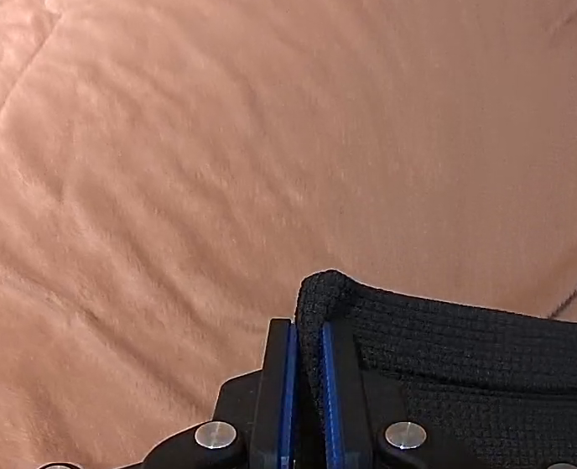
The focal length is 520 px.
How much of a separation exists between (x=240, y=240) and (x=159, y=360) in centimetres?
5.9

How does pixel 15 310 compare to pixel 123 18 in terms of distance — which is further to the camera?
pixel 123 18

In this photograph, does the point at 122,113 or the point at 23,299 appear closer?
the point at 23,299

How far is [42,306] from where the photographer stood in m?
0.194

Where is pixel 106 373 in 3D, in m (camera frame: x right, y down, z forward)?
(-0.068, 0.053, 0.181)

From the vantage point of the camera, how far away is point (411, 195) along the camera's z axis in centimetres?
22.0

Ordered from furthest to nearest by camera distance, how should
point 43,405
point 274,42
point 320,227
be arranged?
point 274,42
point 320,227
point 43,405

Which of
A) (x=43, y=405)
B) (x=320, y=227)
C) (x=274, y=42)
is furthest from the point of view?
(x=274, y=42)

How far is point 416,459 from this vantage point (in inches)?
2.92

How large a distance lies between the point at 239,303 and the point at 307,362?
0.078m

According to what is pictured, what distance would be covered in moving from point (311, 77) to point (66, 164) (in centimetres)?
13.0

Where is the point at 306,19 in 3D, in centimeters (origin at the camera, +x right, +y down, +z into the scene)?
(1.0, -12.3, 27.8)

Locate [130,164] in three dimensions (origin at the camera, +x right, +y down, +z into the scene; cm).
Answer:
(-7.3, -3.2, 22.9)

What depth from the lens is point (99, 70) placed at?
0.855ft

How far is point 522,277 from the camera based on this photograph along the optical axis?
0.649 ft

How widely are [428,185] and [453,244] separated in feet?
0.102

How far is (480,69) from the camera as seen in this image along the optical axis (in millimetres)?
257

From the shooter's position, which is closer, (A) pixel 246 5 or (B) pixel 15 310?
(B) pixel 15 310

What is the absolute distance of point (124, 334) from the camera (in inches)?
7.44

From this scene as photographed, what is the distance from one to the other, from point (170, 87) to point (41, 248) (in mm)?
105

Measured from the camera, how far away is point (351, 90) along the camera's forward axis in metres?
0.251

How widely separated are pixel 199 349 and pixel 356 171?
103 millimetres

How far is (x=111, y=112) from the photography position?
24.5 cm
